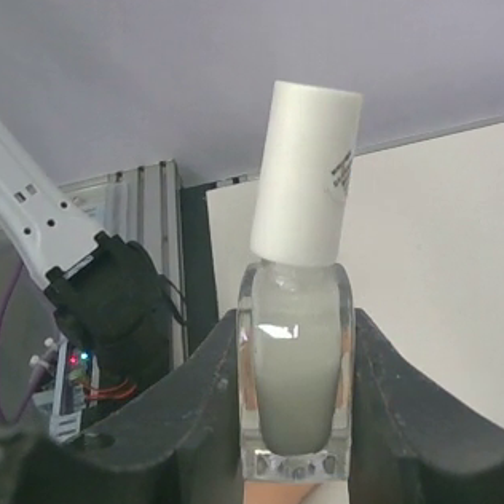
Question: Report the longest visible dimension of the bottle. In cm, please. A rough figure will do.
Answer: Approx. 8 cm

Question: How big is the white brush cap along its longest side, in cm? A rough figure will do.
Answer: Approx. 3 cm

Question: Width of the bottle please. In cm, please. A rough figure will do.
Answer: Approx. 2 cm

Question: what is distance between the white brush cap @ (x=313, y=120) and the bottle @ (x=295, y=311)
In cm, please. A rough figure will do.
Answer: Approx. 3 cm

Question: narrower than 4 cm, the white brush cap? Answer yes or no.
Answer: Yes

